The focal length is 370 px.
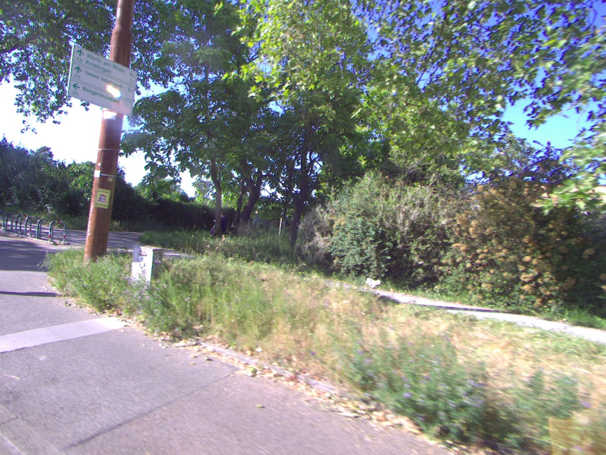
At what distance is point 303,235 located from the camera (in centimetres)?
1067

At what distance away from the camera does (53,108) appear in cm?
1649

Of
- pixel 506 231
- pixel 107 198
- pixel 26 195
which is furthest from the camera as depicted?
pixel 26 195

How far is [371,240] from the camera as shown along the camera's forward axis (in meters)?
8.90

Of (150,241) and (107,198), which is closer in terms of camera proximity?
(107,198)

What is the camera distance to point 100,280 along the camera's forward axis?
5132 millimetres

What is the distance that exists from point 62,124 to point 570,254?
19358mm

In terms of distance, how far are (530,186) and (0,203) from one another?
25.7 m

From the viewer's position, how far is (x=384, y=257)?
371 inches

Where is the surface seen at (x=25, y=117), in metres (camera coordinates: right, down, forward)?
(-14.20, -5.42, 18.77)

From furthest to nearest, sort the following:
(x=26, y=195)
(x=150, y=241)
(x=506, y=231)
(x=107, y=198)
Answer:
(x=26, y=195) → (x=150, y=241) → (x=506, y=231) → (x=107, y=198)

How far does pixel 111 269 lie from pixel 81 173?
61.2ft

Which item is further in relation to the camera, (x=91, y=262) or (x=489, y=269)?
(x=489, y=269)

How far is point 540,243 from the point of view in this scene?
27.2 ft

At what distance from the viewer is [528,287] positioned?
26.2 ft

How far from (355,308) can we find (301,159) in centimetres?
883

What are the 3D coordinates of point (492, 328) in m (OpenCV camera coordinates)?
(2.79, 1.44, 5.58)

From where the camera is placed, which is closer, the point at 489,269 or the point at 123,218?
the point at 489,269

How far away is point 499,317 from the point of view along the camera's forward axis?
6.13 metres

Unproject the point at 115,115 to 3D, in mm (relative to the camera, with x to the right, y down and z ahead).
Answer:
(-3106, -1788, 6131)

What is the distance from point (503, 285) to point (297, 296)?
18.1 ft

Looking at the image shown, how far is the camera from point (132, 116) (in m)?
6.27

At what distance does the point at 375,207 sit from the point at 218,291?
5195 millimetres
